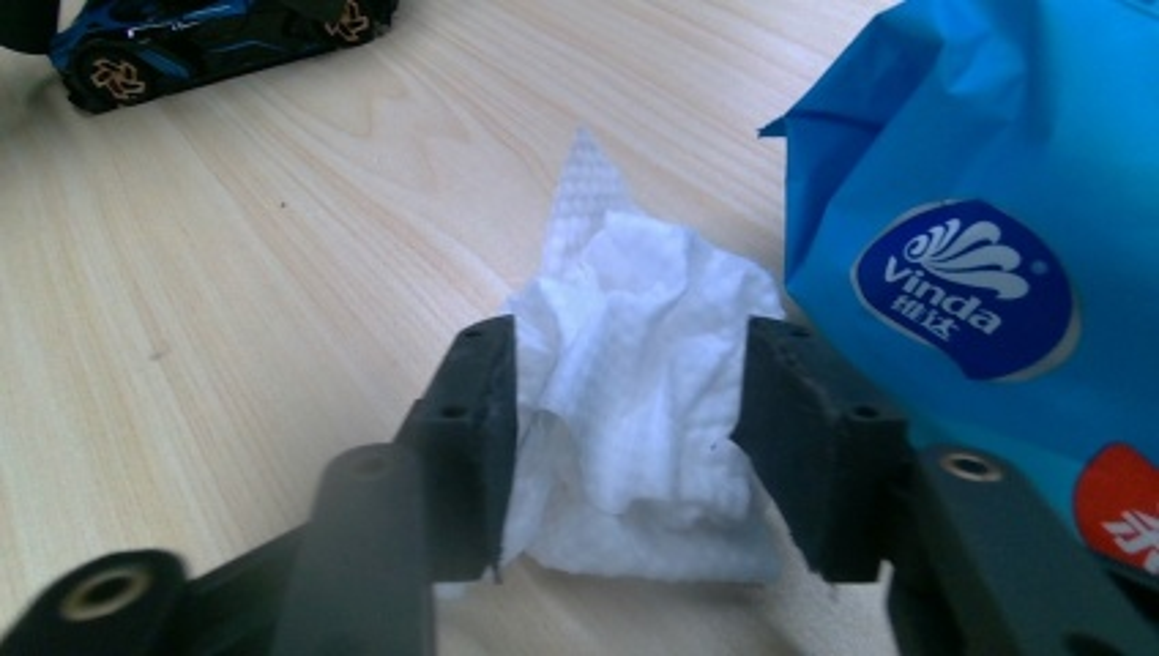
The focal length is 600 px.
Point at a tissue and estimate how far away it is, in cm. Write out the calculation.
Location: (638, 501)
Endpoints: (636, 574), (648, 216)
Size in pixels = √((648 - 636)² + (574 - 216)²) = 358 px
Physical size ≈ 5.3 cm
Distance from the camera = focal length × physical size / size in pixels = 600 × 5.3 / 358 = 8.9 cm
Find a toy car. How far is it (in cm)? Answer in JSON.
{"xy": [143, 47], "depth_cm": 22.0}
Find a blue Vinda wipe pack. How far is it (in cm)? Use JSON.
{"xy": [971, 252], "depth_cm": 9.1}
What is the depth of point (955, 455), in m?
0.07
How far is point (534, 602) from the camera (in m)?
0.11
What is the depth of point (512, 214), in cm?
17.3
